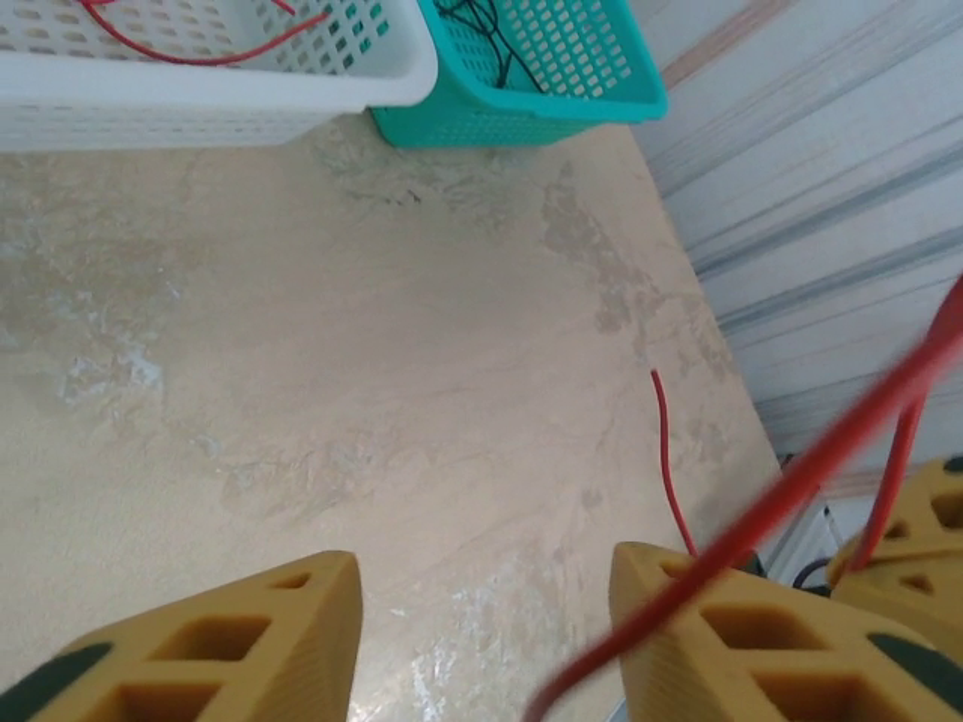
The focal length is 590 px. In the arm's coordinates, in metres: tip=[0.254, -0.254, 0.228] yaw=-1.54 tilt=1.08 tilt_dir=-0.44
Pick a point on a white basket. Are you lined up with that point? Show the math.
White basket: at (75, 91)
Spot straight below the gripper: (149, 608)
Error right in the image ≈ -0.080 m
Error up in the image ≈ 0.144 m
Image right, in the arm's axes = (cos(yaw), sin(yaw)) = (cos(-1.54), sin(-1.54)) = (0.031, -1.000)
Image up, in the arm's axes = (-sin(yaw), cos(yaw)) = (1.000, 0.031)
Move = error right × image right + error up × image up = -0.080 × (0.031, -1.000) + 0.144 × (1.000, 0.031) = (0.142, 0.084) m
Goal = tip + move = (0.254, -0.254) + (0.142, 0.084) = (0.396, -0.170) m
Distance to move = √(0.142² + 0.084²) = 0.165 m
Lined up (within 0.02 m)? 0.165 ≥ 0.02, so no
